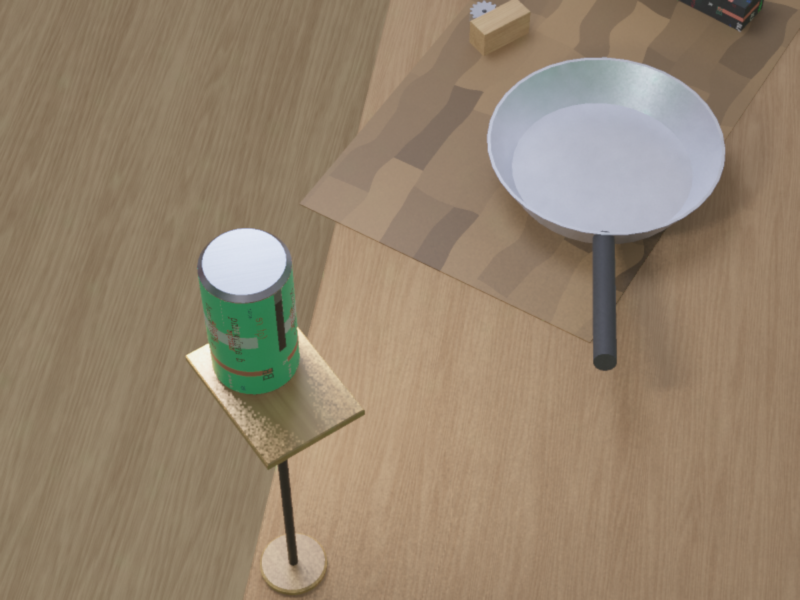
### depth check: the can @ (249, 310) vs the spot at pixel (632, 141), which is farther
the spot at pixel (632, 141)

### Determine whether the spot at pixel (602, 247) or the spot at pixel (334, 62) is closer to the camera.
the spot at pixel (602, 247)

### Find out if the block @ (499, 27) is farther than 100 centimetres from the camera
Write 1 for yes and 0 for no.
1

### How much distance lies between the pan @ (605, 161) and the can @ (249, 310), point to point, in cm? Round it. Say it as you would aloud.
sixty-nine centimetres

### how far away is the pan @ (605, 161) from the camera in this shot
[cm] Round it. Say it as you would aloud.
one hundred seventy-nine centimetres

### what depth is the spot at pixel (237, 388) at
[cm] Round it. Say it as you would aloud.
one hundred twenty-eight centimetres

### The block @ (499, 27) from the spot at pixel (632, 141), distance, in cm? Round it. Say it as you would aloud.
twenty centimetres

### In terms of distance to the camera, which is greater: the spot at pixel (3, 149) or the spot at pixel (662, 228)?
the spot at pixel (3, 149)

